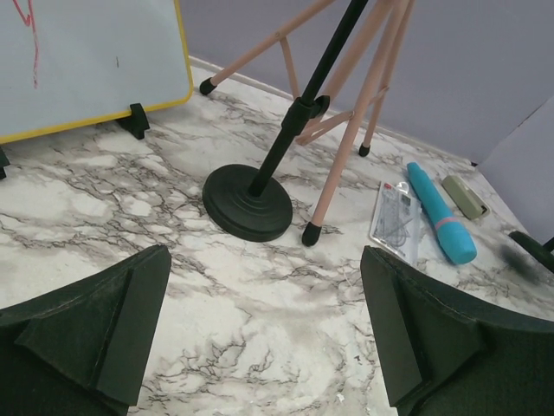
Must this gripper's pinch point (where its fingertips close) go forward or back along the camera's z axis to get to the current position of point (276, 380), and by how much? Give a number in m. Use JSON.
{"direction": "forward", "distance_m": 0.138}

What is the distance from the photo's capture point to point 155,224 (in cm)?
33.7

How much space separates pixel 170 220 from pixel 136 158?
93mm

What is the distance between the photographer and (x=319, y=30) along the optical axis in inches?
24.14

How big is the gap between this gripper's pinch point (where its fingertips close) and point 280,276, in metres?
0.220

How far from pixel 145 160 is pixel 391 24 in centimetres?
30.6

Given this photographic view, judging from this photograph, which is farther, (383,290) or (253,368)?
(253,368)

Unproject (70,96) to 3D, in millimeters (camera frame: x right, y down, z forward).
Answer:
(-207, -114, 333)

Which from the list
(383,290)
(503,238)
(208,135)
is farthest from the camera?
(503,238)

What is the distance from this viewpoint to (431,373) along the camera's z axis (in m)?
0.082

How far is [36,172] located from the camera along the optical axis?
0.315 m

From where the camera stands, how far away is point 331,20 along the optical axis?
0.602m

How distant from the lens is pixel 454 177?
0.702 m

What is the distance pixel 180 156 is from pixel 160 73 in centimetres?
10.4

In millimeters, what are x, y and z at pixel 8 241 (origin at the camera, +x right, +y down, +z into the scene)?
(-214, 23, 265)

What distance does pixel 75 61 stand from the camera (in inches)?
13.05

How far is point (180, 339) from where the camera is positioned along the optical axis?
0.274 meters

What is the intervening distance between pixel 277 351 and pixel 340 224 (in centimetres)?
21.6

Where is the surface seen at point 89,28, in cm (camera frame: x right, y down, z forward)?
(-19.2, -18.5, 33.8)

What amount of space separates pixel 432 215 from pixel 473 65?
37.8cm

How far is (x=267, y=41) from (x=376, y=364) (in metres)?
0.416

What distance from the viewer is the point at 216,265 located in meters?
0.337

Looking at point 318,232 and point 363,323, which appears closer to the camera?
point 363,323

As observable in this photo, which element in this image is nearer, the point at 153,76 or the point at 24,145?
the point at 24,145

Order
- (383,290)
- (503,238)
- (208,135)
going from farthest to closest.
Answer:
1. (503,238)
2. (208,135)
3. (383,290)

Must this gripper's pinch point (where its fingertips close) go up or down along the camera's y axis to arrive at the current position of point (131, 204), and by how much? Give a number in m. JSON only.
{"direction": "up", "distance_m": 0.026}

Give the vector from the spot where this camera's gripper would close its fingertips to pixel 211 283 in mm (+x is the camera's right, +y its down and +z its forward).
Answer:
(-58, 49, 172)
